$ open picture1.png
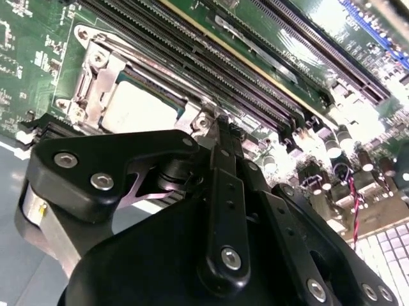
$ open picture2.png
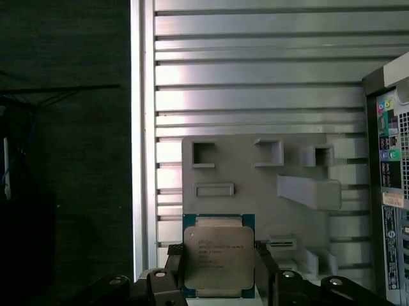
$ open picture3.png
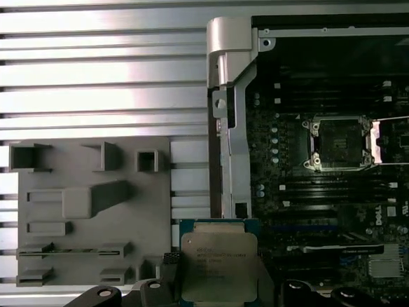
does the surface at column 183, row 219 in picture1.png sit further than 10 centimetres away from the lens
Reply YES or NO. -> NO
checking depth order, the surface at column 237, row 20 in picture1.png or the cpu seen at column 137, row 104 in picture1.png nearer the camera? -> surface at column 237, row 20 in picture1.png
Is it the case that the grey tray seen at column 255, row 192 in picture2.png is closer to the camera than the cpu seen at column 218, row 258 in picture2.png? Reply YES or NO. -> NO
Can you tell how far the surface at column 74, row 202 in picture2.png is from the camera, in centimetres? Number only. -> 121.5
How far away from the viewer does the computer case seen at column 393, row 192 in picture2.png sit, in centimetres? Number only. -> 34.2
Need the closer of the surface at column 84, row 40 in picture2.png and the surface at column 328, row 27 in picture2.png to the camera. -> surface at column 328, row 27 in picture2.png
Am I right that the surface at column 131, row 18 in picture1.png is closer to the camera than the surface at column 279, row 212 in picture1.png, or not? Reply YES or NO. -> NO
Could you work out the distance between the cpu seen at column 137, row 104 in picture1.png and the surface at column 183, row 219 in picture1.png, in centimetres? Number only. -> 9.6
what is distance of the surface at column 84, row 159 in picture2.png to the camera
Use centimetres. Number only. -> 122.7
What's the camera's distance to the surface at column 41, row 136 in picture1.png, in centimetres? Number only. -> 18.0
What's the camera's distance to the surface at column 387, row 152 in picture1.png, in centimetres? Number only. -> 16.2
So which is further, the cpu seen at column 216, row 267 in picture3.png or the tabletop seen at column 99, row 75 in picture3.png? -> tabletop
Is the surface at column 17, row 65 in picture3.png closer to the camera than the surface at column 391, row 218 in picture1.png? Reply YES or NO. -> NO
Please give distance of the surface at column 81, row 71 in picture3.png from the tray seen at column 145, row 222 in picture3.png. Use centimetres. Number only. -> 24.0
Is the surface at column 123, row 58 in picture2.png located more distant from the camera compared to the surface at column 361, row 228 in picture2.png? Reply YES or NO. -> YES
